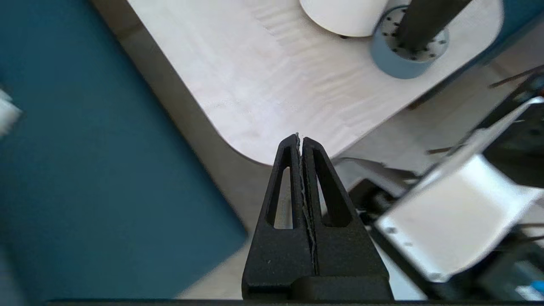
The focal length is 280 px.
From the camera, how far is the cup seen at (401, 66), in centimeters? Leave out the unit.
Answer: 48
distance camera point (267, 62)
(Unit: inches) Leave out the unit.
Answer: 20
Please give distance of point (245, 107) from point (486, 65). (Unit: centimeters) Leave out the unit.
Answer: 147
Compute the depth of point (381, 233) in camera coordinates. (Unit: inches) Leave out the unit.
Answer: 19
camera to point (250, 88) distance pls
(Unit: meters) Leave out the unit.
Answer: 0.49
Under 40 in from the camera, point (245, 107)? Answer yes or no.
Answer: Yes.
